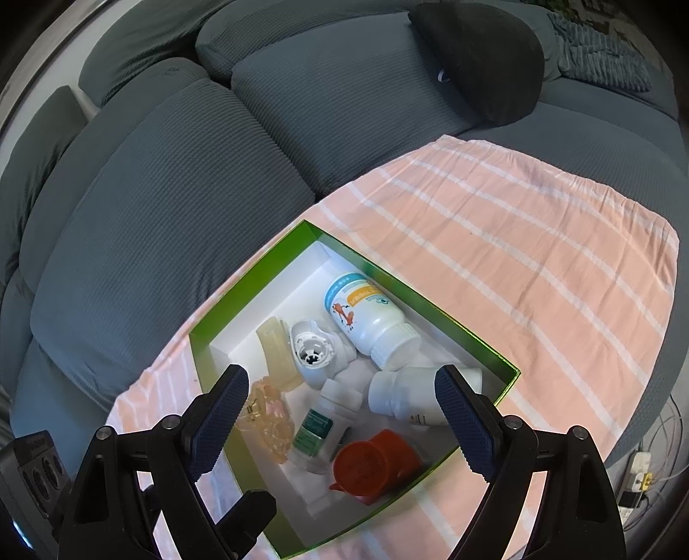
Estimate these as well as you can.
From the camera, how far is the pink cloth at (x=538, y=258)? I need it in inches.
8
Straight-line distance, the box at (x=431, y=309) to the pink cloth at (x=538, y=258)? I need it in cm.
14
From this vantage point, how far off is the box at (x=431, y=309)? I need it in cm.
18
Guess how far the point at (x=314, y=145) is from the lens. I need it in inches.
15
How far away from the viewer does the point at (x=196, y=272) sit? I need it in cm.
36
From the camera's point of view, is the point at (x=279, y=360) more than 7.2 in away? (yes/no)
Yes
